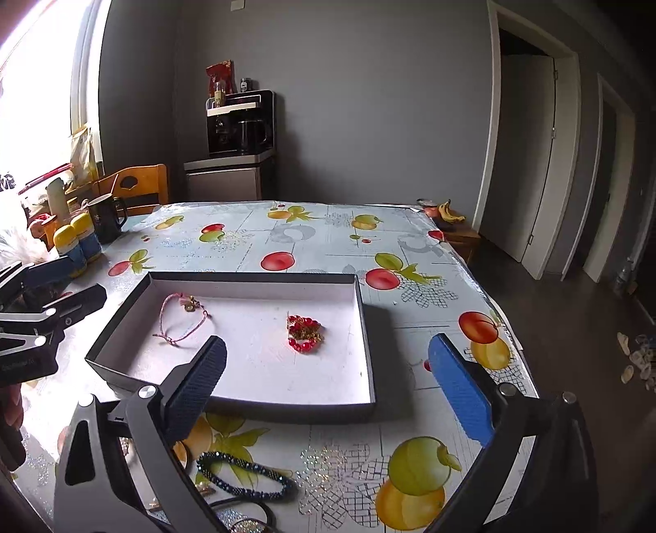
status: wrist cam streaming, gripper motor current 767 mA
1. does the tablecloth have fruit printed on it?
yes, it does
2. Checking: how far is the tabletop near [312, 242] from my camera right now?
458 mm
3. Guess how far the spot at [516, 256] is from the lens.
1893 mm
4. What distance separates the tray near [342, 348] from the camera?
255 mm
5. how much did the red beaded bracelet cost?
can't tell from a photo
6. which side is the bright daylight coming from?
left, through the window
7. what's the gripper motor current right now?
The gripper motor current is 767 mA.
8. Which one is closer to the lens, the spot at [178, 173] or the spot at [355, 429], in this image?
The spot at [355, 429]
